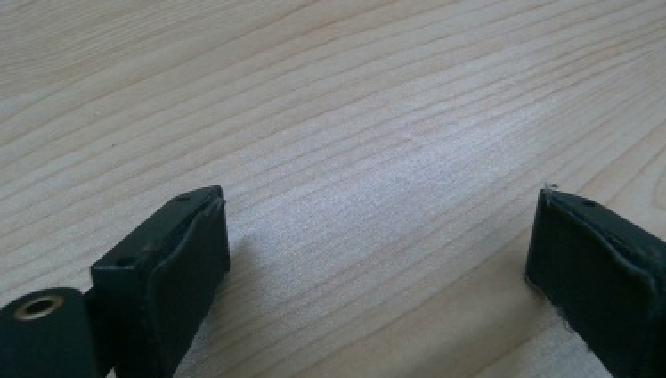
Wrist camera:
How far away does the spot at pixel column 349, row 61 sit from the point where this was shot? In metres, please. Around 0.142 metres.
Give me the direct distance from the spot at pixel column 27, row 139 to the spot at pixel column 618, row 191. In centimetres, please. Around 19.1 centimetres.
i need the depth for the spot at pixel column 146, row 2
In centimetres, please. Around 15.6 centimetres.
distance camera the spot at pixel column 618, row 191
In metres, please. Around 0.119 metres.
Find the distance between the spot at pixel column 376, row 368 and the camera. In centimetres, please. Around 9.9 centimetres.
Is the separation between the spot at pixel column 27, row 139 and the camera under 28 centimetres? Yes.
